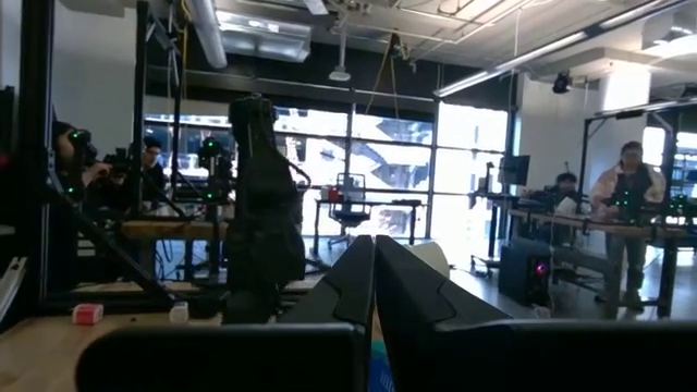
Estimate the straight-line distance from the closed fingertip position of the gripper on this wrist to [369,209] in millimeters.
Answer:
4576

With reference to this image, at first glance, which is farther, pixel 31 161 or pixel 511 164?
pixel 511 164

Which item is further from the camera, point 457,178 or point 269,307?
point 457,178

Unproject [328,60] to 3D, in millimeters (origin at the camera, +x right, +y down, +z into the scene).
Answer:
(-233, -1721, 4591)

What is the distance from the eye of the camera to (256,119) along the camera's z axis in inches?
22.79

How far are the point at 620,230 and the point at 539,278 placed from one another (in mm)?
813

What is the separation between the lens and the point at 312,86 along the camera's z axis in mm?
4567

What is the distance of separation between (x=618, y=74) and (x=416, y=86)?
243.6 centimetres

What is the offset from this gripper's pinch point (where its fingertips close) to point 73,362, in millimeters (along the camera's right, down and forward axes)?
(-398, 221, 390)

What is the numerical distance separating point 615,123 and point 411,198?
7.771 ft

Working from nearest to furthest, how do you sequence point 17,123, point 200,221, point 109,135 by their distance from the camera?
point 17,123 < point 200,221 < point 109,135

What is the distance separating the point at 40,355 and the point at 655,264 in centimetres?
411.8

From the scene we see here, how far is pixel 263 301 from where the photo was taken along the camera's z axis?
44.6cm

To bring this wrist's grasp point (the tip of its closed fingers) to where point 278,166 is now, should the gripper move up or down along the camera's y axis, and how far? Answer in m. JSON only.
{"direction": "up", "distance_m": 0.058}

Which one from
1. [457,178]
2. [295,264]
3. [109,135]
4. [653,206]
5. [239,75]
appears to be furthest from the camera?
[457,178]

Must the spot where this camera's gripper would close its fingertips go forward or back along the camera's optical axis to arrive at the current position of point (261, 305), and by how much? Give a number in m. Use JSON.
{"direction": "forward", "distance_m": 0.335}

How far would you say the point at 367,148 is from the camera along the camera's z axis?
4.724 metres

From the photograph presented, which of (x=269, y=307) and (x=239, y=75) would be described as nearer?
(x=269, y=307)

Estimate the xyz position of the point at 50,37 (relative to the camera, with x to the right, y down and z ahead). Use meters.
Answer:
(-0.529, -0.279, 0.630)

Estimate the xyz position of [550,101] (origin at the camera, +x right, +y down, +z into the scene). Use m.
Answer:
(2.640, -1.187, 4.565)

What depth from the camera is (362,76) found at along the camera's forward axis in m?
4.688

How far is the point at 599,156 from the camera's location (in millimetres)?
3617

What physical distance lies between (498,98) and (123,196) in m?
4.765

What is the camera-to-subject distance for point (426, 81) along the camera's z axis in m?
4.852

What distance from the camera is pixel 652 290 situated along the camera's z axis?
10.148 feet

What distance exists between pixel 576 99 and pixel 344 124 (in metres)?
2.984

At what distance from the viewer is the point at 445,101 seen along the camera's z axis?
4888 mm
